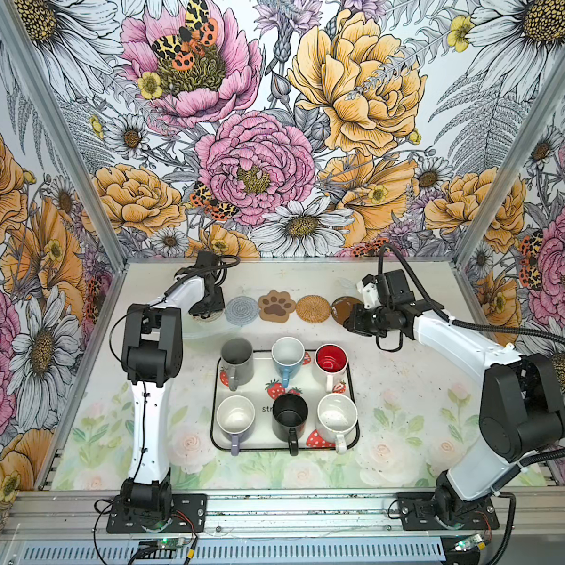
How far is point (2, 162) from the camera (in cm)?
74.5
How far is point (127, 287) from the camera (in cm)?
117.8
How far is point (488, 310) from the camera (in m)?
1.132
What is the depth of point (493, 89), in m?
0.874
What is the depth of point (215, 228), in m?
1.191
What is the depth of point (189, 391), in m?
0.931
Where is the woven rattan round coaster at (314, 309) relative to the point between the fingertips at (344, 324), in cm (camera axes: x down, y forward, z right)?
-3.0, 18.0, -5.8
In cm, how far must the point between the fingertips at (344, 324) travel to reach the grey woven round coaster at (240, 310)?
33.5
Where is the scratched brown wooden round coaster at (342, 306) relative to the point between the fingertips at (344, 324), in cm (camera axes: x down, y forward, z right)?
-3.8, 18.9, 2.8
